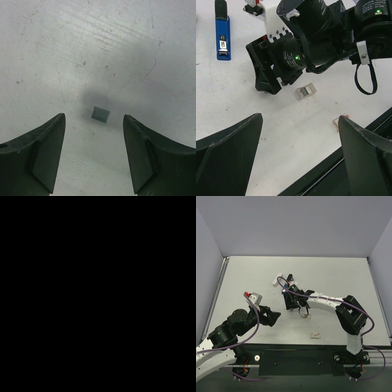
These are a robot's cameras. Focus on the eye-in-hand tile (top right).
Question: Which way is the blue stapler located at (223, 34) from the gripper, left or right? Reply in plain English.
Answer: Left, judging by the image.

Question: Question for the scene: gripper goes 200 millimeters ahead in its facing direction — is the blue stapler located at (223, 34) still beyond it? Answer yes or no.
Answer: Yes

